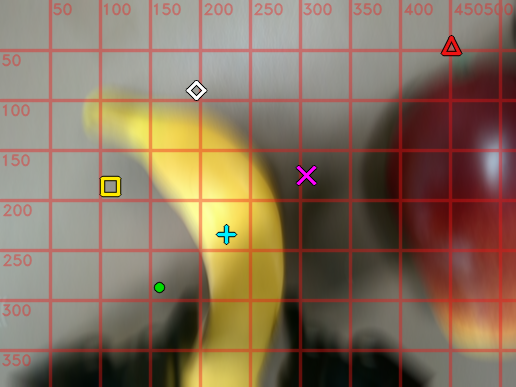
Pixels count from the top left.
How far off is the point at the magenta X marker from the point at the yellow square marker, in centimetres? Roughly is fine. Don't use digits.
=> Ten centimetres
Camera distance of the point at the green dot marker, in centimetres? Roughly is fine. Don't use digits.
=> Seventeen centimetres
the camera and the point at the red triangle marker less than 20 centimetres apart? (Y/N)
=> Y
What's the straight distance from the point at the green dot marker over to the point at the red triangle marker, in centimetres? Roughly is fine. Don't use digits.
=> Eighteen centimetres
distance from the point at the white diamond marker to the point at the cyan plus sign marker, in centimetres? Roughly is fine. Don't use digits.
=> Seven centimetres
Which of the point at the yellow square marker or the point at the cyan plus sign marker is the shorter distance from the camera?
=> The point at the cyan plus sign marker
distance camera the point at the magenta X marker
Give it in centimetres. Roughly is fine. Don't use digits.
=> Fifteen centimetres
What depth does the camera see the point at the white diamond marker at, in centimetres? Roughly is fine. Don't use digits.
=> Fourteen centimetres
